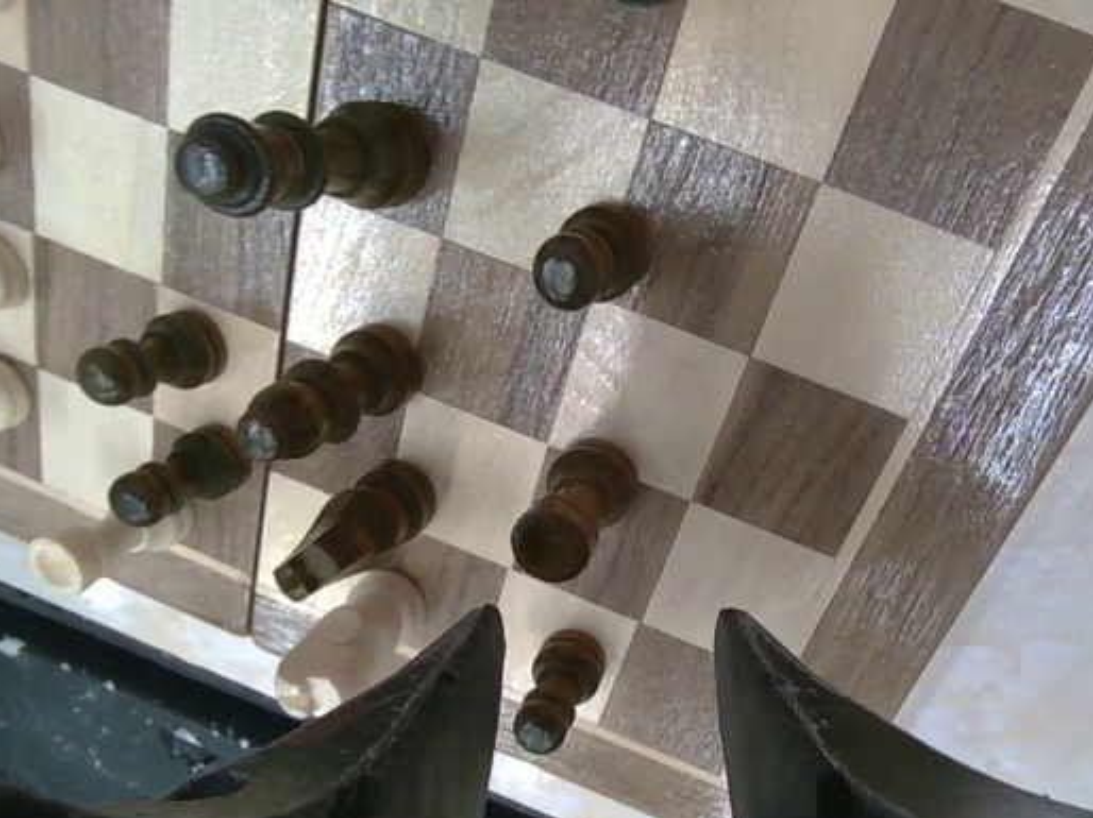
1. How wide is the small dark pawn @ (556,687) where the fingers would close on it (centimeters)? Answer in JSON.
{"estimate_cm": 1.1}
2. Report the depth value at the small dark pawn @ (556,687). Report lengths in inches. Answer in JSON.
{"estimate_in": 6.7}
